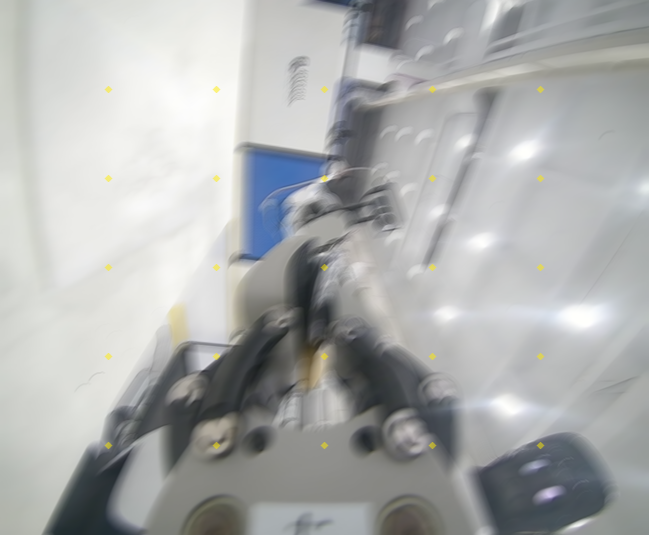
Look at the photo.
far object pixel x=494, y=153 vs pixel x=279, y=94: pixel x=494, y=153
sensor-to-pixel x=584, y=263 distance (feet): 19.6
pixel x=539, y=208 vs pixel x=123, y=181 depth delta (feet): 22.5
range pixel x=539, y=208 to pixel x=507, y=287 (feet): 8.0
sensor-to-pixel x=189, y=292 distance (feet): 7.5
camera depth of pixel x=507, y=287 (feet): 25.6
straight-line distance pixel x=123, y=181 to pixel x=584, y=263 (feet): 28.4
